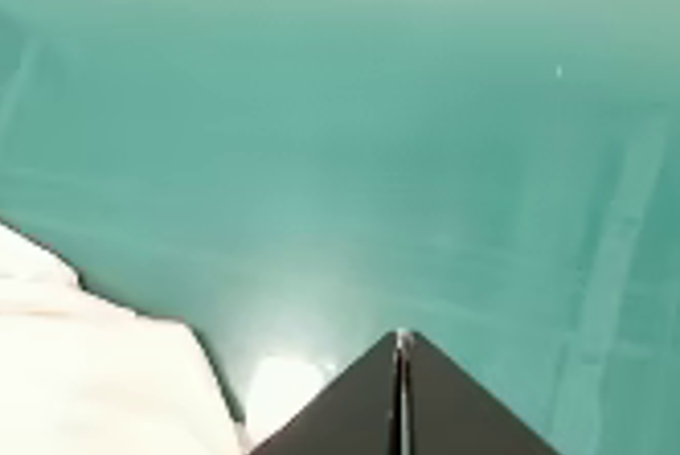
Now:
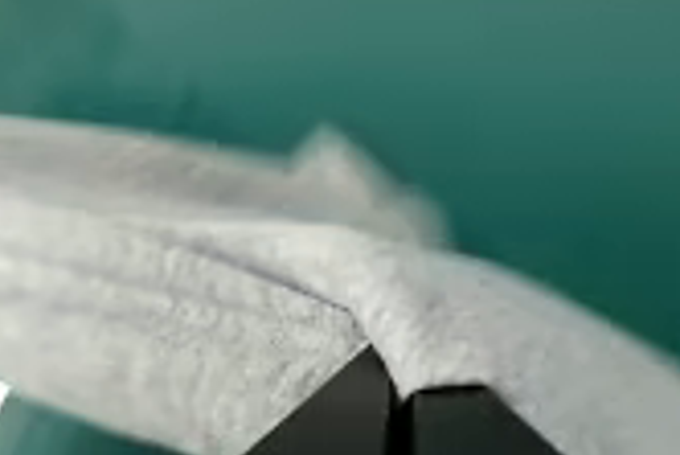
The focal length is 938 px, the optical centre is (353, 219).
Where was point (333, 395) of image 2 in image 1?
on the gripper
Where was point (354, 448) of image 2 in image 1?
on the gripper
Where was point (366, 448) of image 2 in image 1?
on the gripper
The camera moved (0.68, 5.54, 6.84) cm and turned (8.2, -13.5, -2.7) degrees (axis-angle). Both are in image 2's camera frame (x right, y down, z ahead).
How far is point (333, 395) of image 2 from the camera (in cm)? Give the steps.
Same point in image 1: it moves with the camera, so can't triangulate
Estimated depth ≈ 13.6 cm
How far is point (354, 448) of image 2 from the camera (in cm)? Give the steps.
Same point in image 1: it moves with the camera, so can't triangulate
Estimated depth ≈ 12.1 cm
